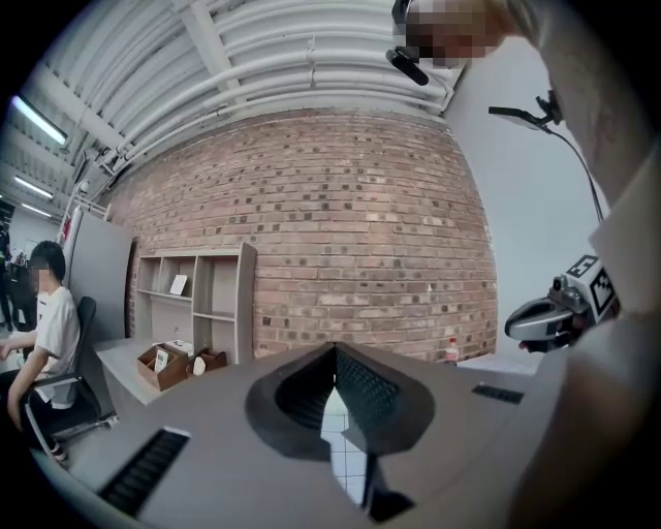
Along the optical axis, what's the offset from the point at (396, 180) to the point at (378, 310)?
-11.0 cm
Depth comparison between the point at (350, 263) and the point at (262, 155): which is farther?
The point at (262, 155)
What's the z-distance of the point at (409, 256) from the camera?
72.8 cm
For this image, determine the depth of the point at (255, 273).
73.1 cm
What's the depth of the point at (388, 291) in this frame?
70.4 cm
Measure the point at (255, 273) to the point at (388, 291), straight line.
65.4 cm
